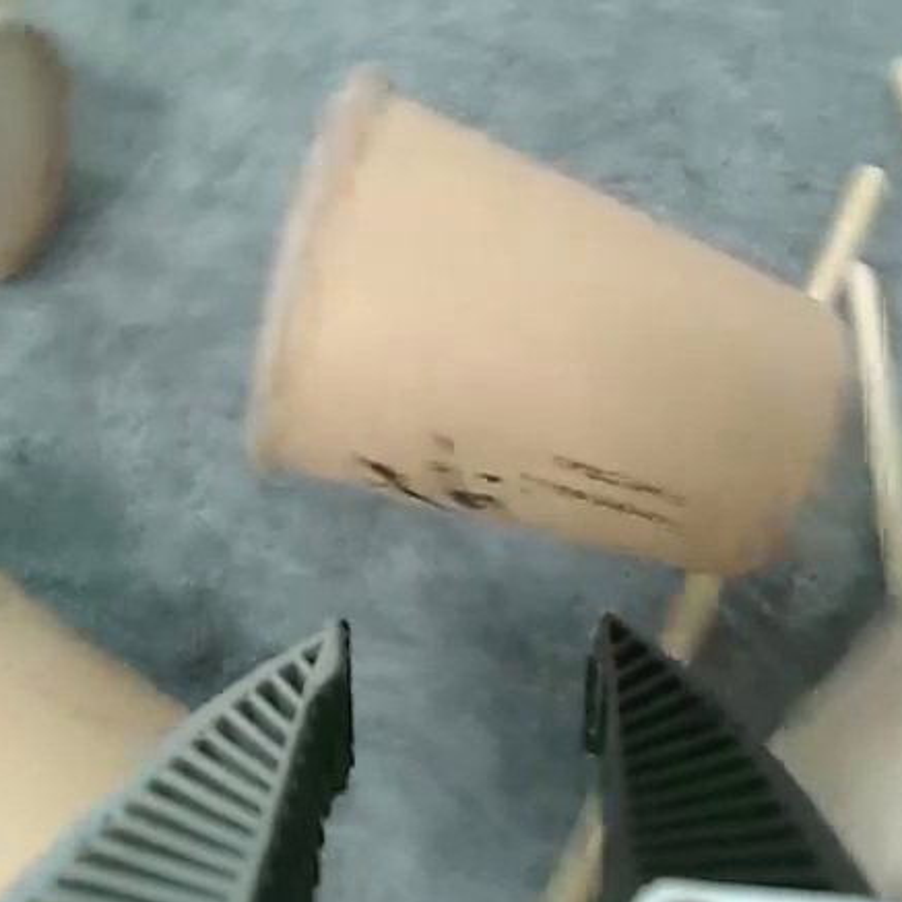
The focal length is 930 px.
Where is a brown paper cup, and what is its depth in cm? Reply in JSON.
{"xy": [498, 345], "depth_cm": 13.8}
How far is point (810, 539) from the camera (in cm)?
19.6
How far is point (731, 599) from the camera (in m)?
0.192
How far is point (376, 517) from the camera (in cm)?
19.6
